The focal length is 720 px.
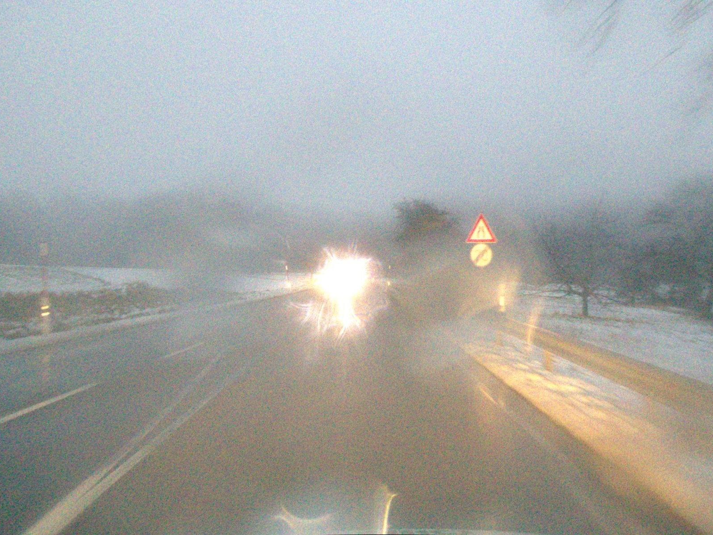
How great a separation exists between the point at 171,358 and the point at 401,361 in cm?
405

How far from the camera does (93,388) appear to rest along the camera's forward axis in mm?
9292

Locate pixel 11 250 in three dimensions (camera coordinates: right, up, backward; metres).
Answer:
(-8.47, 0.39, -17.96)

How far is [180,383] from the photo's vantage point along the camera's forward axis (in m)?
9.65

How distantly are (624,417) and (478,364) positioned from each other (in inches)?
190

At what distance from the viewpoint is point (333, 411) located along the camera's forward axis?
305 inches

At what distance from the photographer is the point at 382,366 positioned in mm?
11217

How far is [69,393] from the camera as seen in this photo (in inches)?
359

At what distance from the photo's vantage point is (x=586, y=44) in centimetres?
571

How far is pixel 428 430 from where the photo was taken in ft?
22.3

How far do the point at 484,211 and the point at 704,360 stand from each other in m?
7.13

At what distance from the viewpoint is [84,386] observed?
31.7ft

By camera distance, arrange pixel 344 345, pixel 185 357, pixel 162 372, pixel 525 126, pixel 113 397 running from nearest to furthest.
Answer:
pixel 113 397, pixel 162 372, pixel 185 357, pixel 344 345, pixel 525 126

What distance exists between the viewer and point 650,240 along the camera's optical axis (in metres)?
41.8

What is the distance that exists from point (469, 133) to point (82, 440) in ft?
45.7

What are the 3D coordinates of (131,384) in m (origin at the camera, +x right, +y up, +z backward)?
(-3.00, -1.49, -9.69)

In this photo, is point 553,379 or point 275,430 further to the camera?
point 553,379

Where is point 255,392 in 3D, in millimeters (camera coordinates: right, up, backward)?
(-1266, -1486, -9065)

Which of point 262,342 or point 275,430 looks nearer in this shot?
point 275,430

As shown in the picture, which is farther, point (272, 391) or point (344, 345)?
point (344, 345)

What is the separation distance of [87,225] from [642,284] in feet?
110

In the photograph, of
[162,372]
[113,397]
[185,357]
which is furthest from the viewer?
[185,357]

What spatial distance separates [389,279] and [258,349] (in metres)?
52.0
